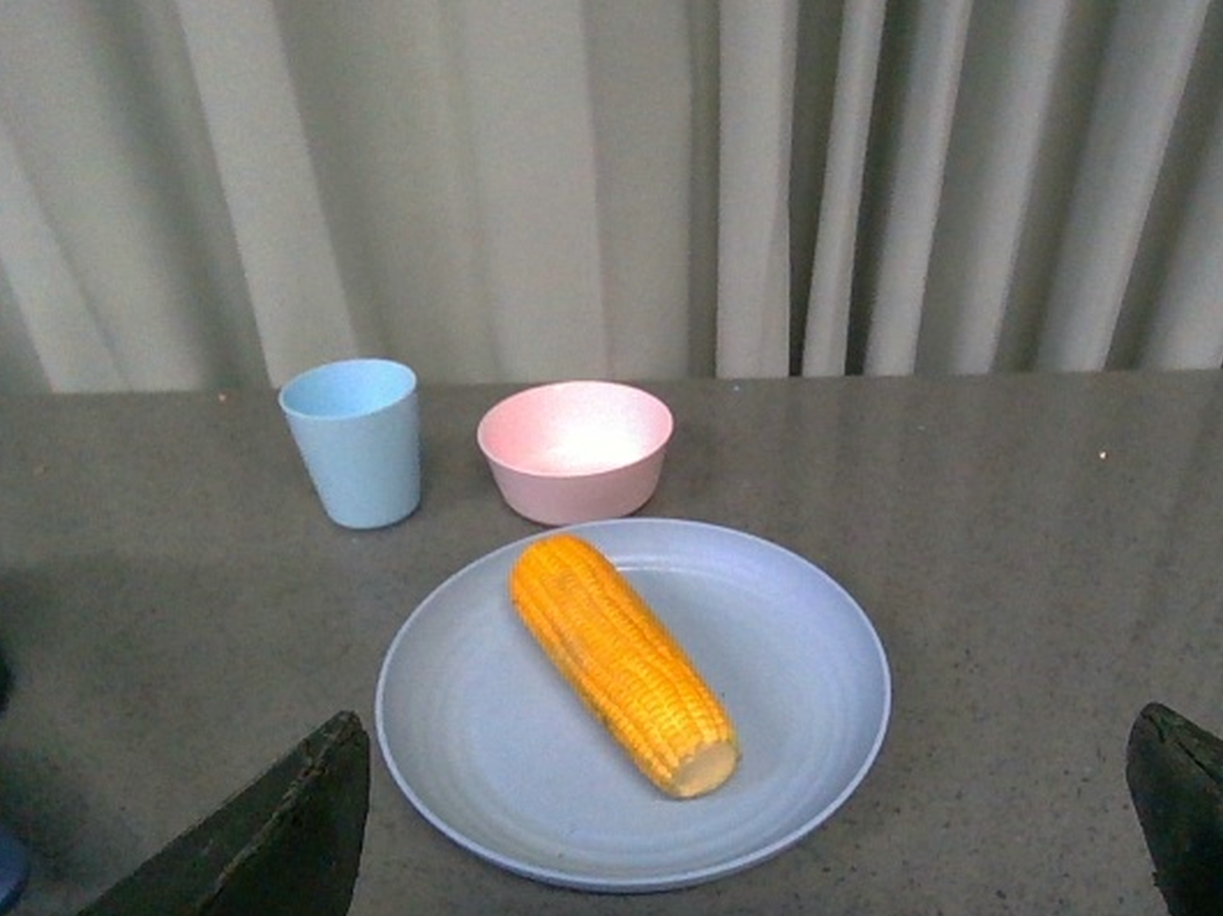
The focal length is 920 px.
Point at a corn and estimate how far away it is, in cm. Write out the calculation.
Position in the image: (580, 607)
Opposite edges: (581, 699), (669, 630)
Size in the image = sqrt((669 - 581)^2 + (699 - 630)^2) = 112 px
Physical size ≈ 4.7 cm
Depth = focal length * physical size / size in the image = 920 * 4.7 / 112 = 38.6 cm
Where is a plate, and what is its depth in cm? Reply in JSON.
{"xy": [497, 753], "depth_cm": 39.6}
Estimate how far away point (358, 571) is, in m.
0.517
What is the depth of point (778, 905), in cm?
33.9
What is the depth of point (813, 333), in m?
0.710
